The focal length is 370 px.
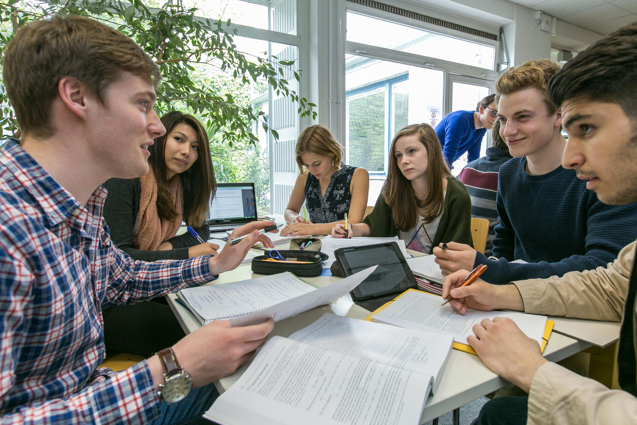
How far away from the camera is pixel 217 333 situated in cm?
68

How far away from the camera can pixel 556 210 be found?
4.40ft

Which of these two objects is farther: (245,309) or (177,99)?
(177,99)

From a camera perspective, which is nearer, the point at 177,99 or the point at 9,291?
the point at 9,291

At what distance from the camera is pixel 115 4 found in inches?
76.7

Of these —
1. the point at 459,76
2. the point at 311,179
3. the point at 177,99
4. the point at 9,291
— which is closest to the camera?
the point at 9,291

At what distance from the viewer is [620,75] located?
2.23 feet

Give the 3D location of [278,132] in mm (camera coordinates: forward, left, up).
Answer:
(3925, 421, 849)

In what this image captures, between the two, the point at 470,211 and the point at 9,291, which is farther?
the point at 470,211

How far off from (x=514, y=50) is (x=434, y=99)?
1307 mm

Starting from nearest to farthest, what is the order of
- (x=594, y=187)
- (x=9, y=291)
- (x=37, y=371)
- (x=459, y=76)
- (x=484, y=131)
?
(x=9, y=291), (x=37, y=371), (x=594, y=187), (x=484, y=131), (x=459, y=76)

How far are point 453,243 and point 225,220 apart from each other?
71.8 inches

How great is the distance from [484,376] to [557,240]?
3.04 ft

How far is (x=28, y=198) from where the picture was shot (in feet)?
2.04

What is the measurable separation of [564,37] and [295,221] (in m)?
5.45

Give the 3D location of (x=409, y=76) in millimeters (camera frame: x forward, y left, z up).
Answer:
(4540, -1111, 1667)

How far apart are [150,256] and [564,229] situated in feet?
4.89

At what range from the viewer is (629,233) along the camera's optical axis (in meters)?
1.08

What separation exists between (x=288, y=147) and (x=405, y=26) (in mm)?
2065

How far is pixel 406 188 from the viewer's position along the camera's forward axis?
2.06 metres

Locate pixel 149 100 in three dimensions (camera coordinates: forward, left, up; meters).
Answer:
(0.87, 0.40, 0.26)

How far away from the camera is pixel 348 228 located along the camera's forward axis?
1.93 m

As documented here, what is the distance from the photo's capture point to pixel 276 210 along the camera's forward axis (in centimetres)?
403
